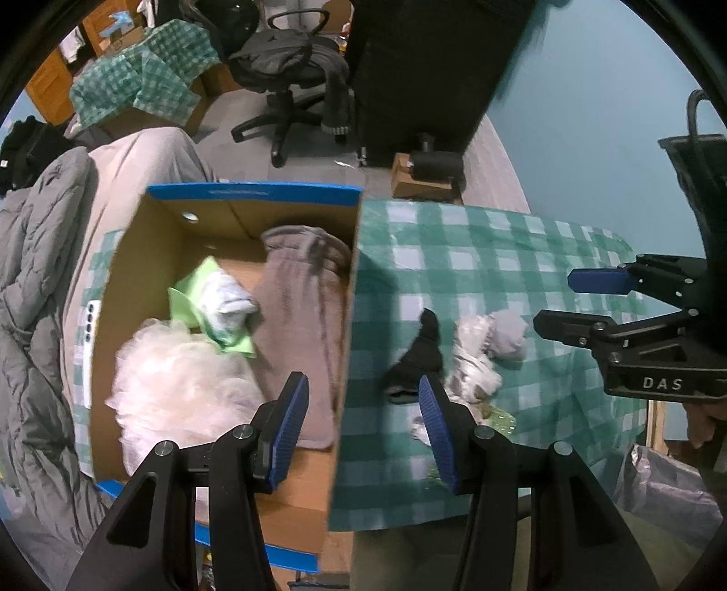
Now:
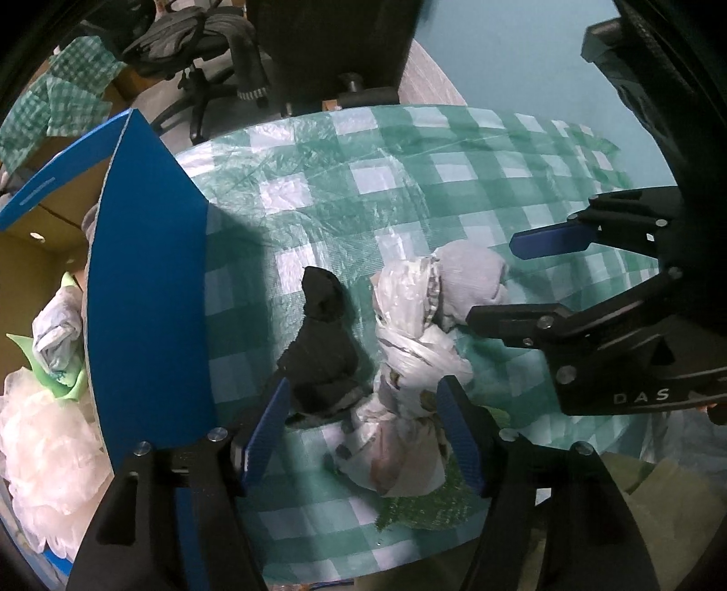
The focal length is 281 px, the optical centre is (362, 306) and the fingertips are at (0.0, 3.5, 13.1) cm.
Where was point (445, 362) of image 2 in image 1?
[490, 373]
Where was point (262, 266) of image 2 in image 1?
[391, 300]
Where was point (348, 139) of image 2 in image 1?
[449, 229]
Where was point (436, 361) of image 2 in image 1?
[485, 371]
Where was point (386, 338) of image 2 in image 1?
[460, 355]
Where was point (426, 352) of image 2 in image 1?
[481, 365]
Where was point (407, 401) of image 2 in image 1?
[468, 389]
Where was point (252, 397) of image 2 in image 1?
[370, 379]
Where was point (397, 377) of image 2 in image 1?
[464, 376]
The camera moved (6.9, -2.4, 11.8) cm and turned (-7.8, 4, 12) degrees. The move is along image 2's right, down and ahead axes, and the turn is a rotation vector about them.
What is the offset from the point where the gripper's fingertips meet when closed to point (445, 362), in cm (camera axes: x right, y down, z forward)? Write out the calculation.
In image 1: (490, 373)
Lens distortion: small
With the camera's turn undone = (490, 373) rotated by (7.8, -4, -12) degrees = (472, 308)
Shift in y = 308 - 362 = -54 px
Pixels from centre = 308 - 306 = 2 px
Depth = (focal length * move down - pixels from centre * move ahead) / shift = (281 * (-2.4) - 2 * 11.8) / (-54) = (-674.4 - 23.6) / (-54) = -698 / (-54) = 12.9 cm
Right of the camera ≈ 4.0 cm
Down from the camera ≈ 2.7 cm
From the fingertips = (right, down, depth) - fingertips = (4.0, 2.7, 12.9) - (0.0, 3.5, 13.1) = (4.0, -0.8, -0.2) cm
Is that point where the fingertips would close? maybe
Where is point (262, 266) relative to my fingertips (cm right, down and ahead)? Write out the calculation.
In image 1: (391, 300)
Lens distortion: small
With the camera's turn undone = (391, 300) rotated by (7.8, -4, -12) degrees = (366, 258)
Shift in x = 366 - 262 = 104 px
Pixels from centre = 366 - 362 = 4 px
Depth = (focal length * move right - pixels from centre * move ahead) / shift = (281 * 6.9 - 4 * 11.8) / 104 = (1938.9 - 47.2) / 104 = 1891.7 / 104 = 18.2 cm
Right of the camera ≈ -6.8 cm
Down from the camera ≈ -2.8 cm
From the fingertips = (right, down, depth) - fingertips = (-6.8, -2.8, 18.2) - (0.0, 3.5, 13.1) = (-6.8, -6.3, 5.1) cm
Is that point where the fingertips would close? no
